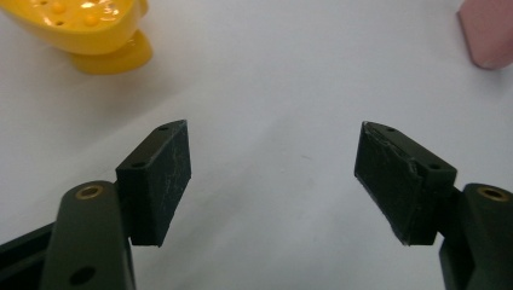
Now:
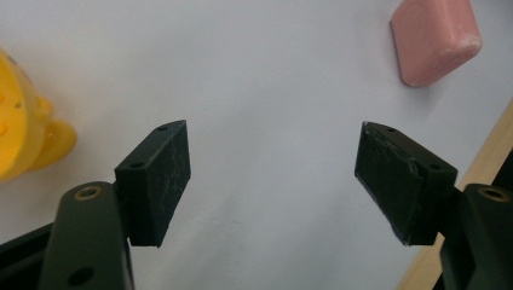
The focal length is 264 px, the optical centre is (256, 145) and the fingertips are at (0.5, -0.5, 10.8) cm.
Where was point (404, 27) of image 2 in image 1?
[476, 9]
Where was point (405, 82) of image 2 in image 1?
[477, 64]
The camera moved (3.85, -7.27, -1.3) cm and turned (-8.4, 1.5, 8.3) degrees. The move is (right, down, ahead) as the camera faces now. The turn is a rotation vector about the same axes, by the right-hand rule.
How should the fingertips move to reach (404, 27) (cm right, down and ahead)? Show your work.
Match in image 1: (476, 9)
Lens distortion: small
With the camera's turn undone = (476, 9) rotated by (8.4, -1.5, -8.3) degrees = (460, -74)
Shift in y = -74 - 27 = -101 px
Pixels from centre = -74 - 145 = -219 px
Depth = (focal length × move down - pixels from centre × move ahead) / shift = (264 × (-7.27) - (-219) × (-1.3)) / (-101) = (-1919.28 - 284.7) / (-101) = -2203.98 / (-101) = 21.8 cm
Right of the camera ≈ 12.4 cm
Down from the camera ≈ -9.9 cm
From the fingertips = (right, down, depth) - fingertips = (12.4, -9.9, 21.8) - (0.5, -0.5, 10.8) = (11.9, -9.4, 11.0) cm
Would the fingertips close on that exact spot? no
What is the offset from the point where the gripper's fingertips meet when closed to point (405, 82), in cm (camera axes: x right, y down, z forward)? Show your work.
Match in image 1: (477, 64)
Lens distortion: small
With the camera's turn undone = (477, 64) rotated by (8.4, -1.5, -8.3) degrees = (462, -11)
Shift in y = -11 - 82 = -93 px
Pixels from centre = -11 - 145 = -156 px
Depth = (focal length × move down - pixels from centre × move ahead) / shift = (264 × (-7.27) - (-156) × (-1.3)) / (-93) = (-1919.28 - 202.8) / (-93) = -2122.08 / (-93) = 22.8 cm
Right of the camera = (x - centre x) × depth / focal length = (405 - 256) × 22.8 / 264 = 12.9 cm
Down from the camera = (y - centre y) × depth / focal length = (82 - 145) × 22.8 / 264 = -5.4 cm
From the fingertips = (right, down, depth) - fingertips = (12.9, -5.4, 22.8) - (0.5, -0.5, 10.8) = (12.4, -4.9, 12.0) cm
Would the fingertips close on that exact spot? no
